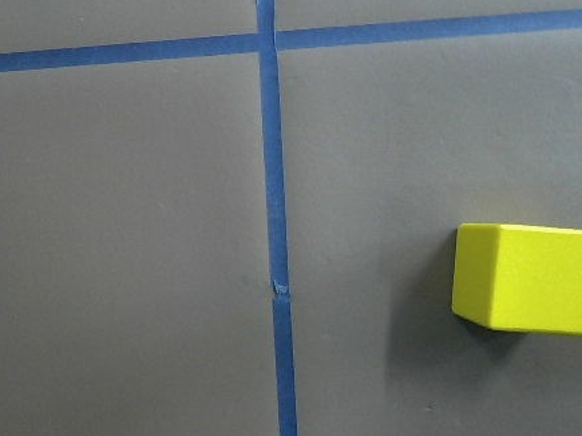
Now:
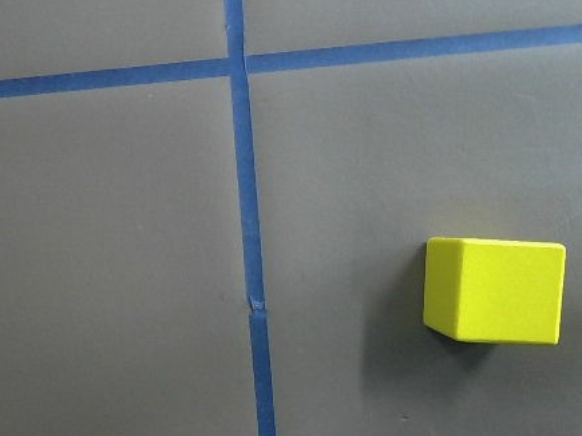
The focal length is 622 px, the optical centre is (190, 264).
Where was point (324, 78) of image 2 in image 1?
[356, 56]
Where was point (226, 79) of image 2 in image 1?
[255, 55]
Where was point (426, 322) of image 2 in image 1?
[455, 311]
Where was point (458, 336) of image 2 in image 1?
[491, 325]
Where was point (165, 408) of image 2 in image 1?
[184, 393]
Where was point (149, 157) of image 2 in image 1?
[173, 134]
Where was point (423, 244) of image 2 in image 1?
[454, 229]
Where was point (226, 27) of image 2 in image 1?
[256, 1]
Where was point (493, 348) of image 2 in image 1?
[522, 337]
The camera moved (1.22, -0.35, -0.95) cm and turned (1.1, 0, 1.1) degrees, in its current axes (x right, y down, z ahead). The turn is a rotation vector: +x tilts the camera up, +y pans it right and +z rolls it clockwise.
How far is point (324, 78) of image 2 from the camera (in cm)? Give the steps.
In image 1: (356, 56)
Lens distortion: small
Corrected for the turn = (356, 56) rotated by (-1.1, 0, -1.1) degrees = (351, 66)
Disparity in x = 351 - 324 = 27 px
Pixels from centre = 351 - 190 = 161 px
Depth = (focal length × move right - pixels from centre × move ahead) / disparity = (622 × 1.22 - 161 × (-0.95)) / 27 = (758.84 - (-152.95)) / 27 = 911.79 / 27 = 33.8 cm
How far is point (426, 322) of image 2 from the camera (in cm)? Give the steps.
In image 1: (455, 311)
Lens distortion: small
Corrected for the turn = (455, 311) rotated by (-1.1, 0, -1.1) degrees = (456, 318)
Disparity in x = 456 - 426 = 30 px
Pixels from centre = 456 - 190 = 266 px
Depth = (focal length × move right - pixels from centre × move ahead) / disparity = (622 × 1.22 - 266 × (-0.95)) / 30 = (758.84 - (-252.7)) / 30 = 1011.54 / 30 = 33.7 cm
